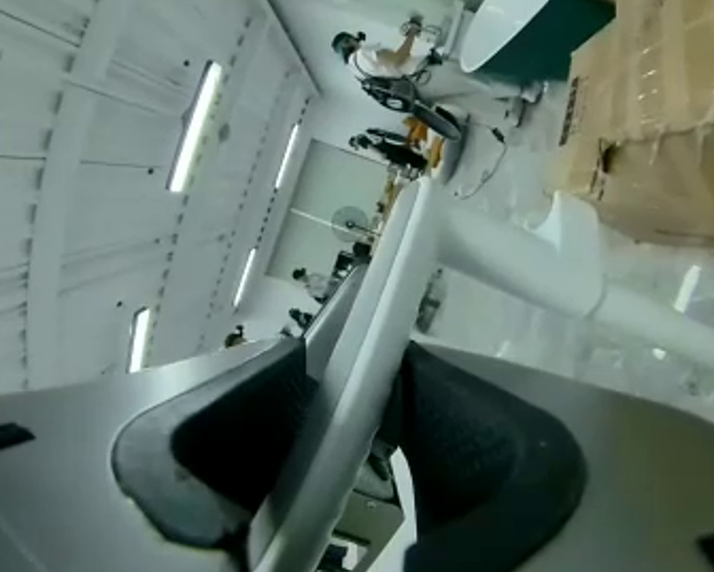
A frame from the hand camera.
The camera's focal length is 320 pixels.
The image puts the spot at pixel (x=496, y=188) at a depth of 7.7 feet.
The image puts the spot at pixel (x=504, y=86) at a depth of 6.0 feet.
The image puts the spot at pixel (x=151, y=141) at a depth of 7.3 feet.
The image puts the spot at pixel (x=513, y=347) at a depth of 5.5 feet.
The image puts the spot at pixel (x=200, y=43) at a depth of 6.9 feet.
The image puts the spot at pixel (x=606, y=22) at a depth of 2.8 feet.
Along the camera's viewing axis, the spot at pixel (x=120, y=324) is 9.7 feet out.
